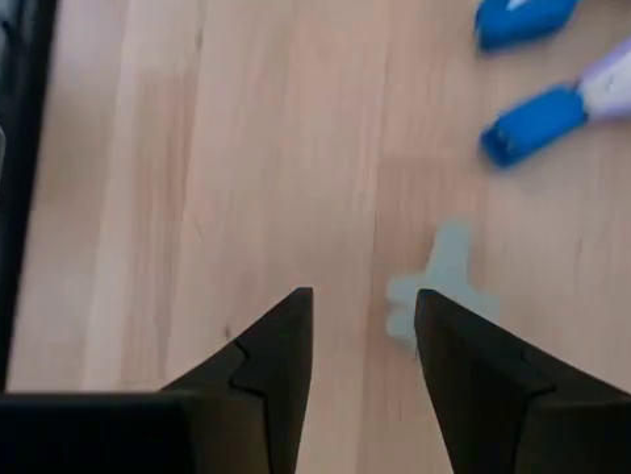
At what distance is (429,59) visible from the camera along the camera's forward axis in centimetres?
18.9

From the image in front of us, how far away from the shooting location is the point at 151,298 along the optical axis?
0.211 m

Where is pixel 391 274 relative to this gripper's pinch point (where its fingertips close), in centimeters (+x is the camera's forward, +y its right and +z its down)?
(7.6, 1.9, -0.2)

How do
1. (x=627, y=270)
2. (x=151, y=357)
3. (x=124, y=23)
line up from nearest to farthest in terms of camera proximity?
(x=627, y=270), (x=151, y=357), (x=124, y=23)

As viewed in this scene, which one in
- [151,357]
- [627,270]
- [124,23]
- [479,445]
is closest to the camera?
[479,445]

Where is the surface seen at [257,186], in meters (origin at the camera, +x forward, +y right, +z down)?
(0.203, -0.027, -0.024)

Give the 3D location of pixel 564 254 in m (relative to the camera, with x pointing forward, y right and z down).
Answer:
(0.169, 0.101, 0.007)

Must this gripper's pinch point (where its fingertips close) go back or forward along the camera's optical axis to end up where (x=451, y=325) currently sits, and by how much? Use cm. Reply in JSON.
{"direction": "back", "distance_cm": 2.7}

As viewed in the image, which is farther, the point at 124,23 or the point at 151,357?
the point at 124,23

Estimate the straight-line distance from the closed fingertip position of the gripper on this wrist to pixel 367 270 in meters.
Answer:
0.079

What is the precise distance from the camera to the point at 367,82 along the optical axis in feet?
0.639

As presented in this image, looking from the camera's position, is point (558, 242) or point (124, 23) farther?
point (124, 23)

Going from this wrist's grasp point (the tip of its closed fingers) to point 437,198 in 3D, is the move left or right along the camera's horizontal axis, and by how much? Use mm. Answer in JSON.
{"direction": "right", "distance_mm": 38}

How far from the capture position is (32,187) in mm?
235

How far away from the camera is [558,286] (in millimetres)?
169

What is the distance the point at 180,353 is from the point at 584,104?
0.203 meters

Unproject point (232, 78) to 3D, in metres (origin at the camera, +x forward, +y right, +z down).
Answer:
(0.211, -0.041, -0.078)

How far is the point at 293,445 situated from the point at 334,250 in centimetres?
11.4

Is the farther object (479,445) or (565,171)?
(565,171)

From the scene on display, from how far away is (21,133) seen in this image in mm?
234

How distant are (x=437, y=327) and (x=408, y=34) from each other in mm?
153

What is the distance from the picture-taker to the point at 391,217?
186 millimetres

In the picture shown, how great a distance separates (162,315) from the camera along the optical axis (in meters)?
0.209

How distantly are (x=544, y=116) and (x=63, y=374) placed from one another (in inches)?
9.83

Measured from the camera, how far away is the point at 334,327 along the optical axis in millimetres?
188

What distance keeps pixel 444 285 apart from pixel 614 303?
0.215 feet
